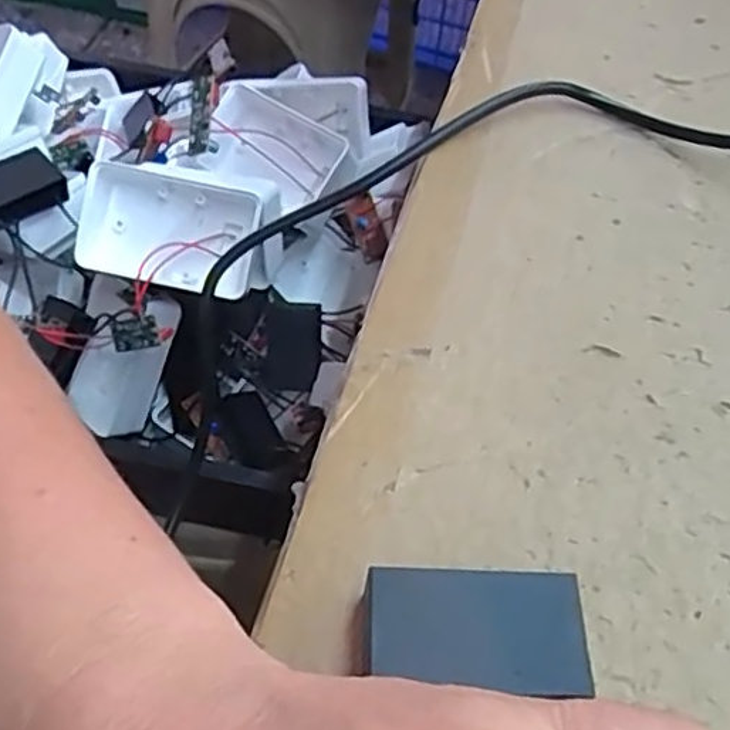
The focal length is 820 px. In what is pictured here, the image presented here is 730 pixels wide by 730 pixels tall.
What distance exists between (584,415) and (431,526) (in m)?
0.059

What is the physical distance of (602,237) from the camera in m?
0.278

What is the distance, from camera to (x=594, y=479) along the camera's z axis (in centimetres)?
22.1

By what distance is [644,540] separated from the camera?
21.0cm

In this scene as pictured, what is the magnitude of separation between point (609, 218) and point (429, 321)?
0.266 ft

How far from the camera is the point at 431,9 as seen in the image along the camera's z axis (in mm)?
1605

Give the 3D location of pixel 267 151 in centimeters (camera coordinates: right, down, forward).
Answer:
(-5.7, -12.4, 49.1)

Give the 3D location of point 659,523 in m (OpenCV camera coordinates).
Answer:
(0.078, 0.043, 0.214)

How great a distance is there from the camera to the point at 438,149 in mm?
295

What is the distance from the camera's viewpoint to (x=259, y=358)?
47.9cm

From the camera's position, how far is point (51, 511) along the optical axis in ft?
0.551

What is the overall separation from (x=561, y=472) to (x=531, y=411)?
0.021 meters

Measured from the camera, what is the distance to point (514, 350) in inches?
9.61

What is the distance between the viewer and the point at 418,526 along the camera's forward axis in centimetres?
20.9

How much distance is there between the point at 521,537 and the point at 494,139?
0.157 m

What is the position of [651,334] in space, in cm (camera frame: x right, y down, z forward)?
(8.8, -0.9, 25.3)

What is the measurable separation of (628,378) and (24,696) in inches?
7.12

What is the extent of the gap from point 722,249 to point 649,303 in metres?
0.038
